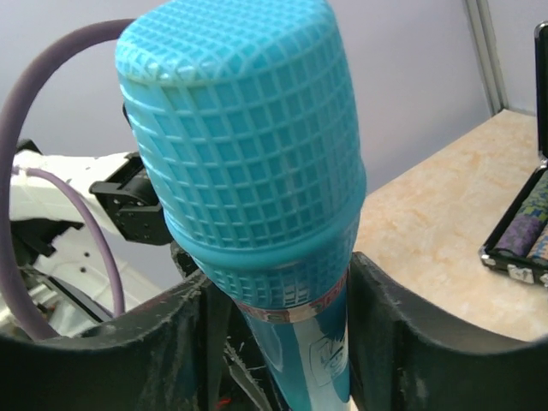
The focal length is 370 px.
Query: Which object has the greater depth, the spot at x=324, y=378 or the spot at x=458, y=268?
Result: the spot at x=458, y=268
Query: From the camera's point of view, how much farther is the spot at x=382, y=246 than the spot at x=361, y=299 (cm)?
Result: 55.2 centimeters
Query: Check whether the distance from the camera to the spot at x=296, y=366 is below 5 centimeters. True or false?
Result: false
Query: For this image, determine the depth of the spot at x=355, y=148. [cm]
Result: 7.0 centimeters
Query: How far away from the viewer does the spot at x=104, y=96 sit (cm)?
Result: 66.6 centimeters
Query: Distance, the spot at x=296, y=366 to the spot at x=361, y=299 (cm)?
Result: 3.4 centimeters
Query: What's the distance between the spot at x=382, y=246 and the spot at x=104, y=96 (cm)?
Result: 55.7 centimeters
